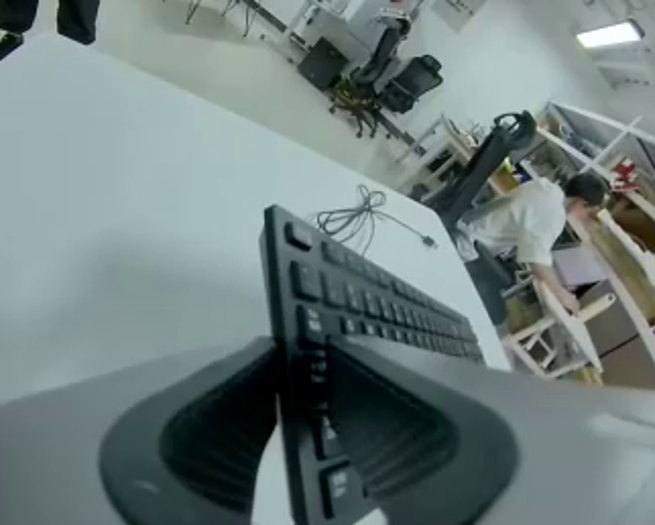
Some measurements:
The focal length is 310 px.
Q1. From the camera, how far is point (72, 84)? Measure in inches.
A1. 8.5 inches

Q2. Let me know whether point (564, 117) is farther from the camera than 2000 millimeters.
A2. yes

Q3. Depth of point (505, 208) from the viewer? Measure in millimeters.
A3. 1315 millimeters

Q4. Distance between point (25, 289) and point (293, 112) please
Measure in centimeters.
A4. 246.8 centimeters

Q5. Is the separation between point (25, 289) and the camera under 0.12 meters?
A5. no

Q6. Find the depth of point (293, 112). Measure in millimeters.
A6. 2283 millimeters

